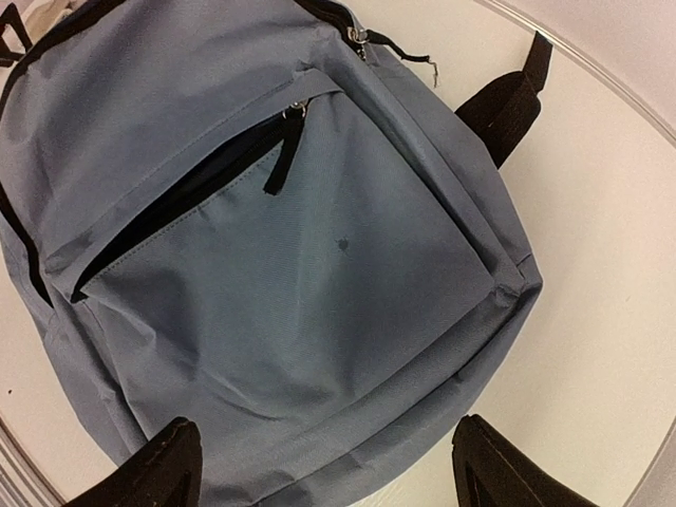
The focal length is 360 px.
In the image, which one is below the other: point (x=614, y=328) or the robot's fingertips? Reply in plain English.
The robot's fingertips appear below point (x=614, y=328) in the image.
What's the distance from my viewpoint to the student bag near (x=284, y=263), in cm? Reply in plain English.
That's 19.9cm.
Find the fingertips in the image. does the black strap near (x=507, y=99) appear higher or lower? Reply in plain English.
In the image, the black strap near (x=507, y=99) appears higher than the fingertips.
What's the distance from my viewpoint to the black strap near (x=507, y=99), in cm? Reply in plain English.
That's 25.0cm.
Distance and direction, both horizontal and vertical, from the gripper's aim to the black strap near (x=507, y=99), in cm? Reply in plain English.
14.0cm to the right and 8.7cm up in the gripper frame.
